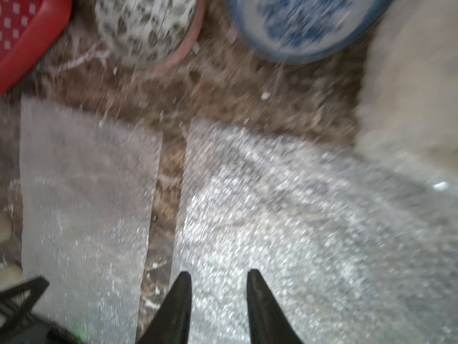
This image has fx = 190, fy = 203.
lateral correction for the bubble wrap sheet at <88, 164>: left 207mm
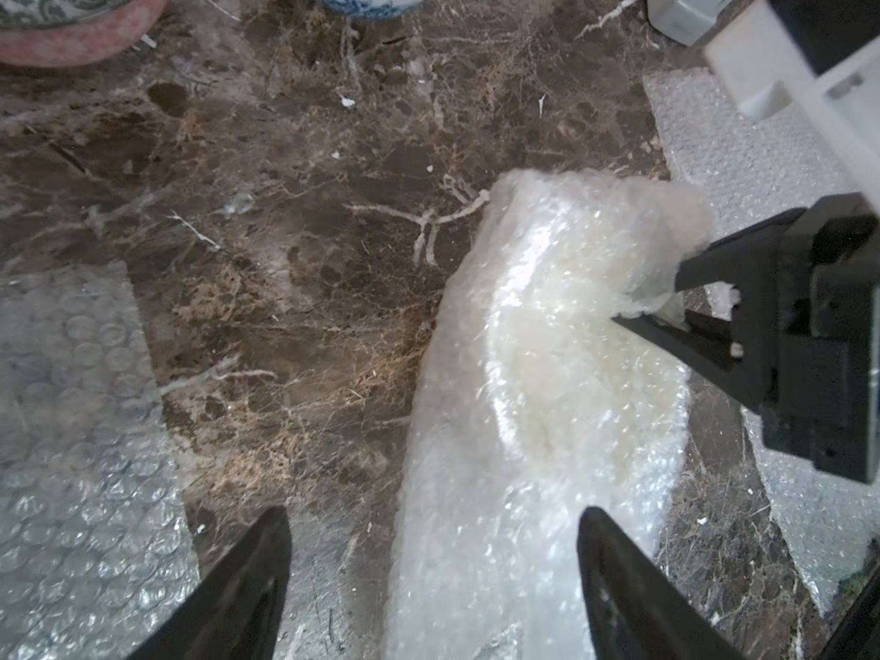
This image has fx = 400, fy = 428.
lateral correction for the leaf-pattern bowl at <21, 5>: left 170mm
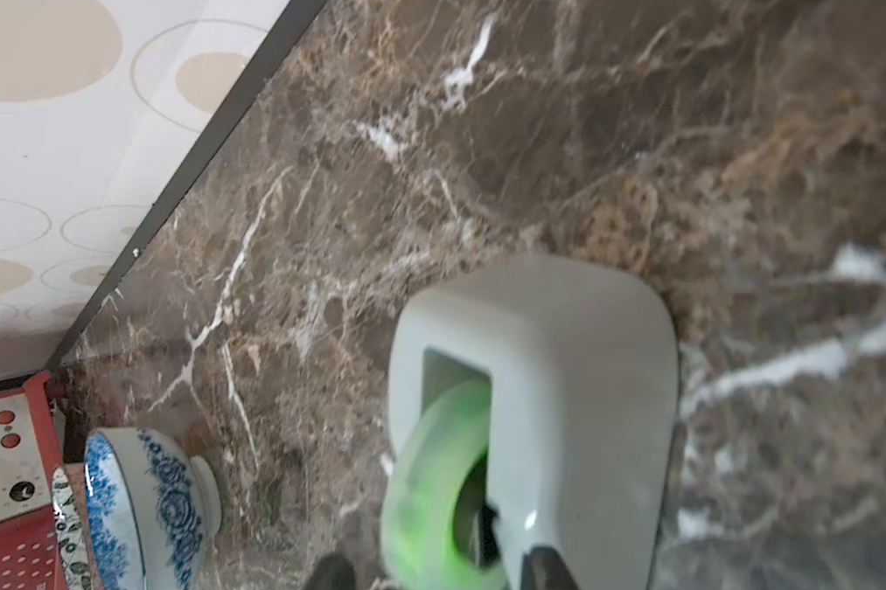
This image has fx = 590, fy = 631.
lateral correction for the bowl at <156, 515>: left 155mm
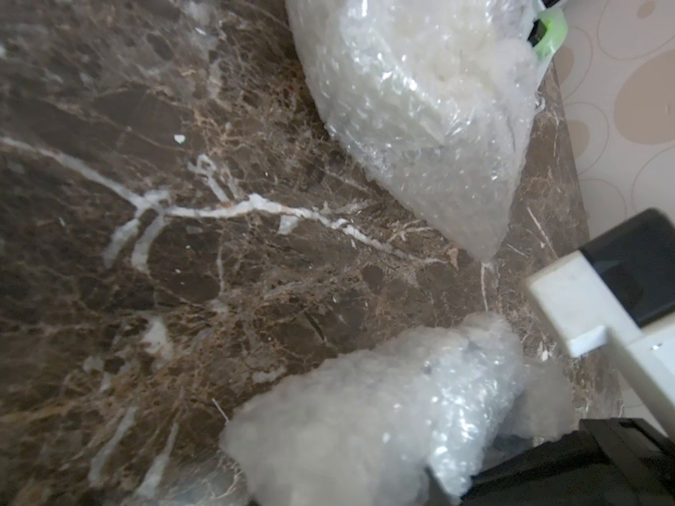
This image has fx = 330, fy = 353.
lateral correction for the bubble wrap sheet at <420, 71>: right 30mm
